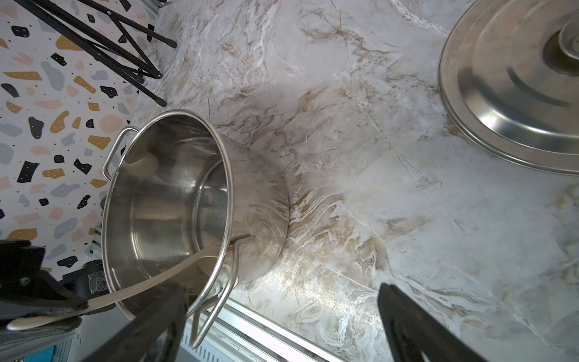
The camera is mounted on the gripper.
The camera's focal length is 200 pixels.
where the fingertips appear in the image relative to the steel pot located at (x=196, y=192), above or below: Below
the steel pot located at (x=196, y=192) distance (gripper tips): 40.3 centimetres
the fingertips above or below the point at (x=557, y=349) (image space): Above
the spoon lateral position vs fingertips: Left: 16.4 centimetres
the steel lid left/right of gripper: Right
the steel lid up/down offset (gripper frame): Up: 8.6 centimetres
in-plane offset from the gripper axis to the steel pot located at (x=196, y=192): Left: 20.0 centimetres, then down: 13.5 centimetres
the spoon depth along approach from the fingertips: 9.3 centimetres
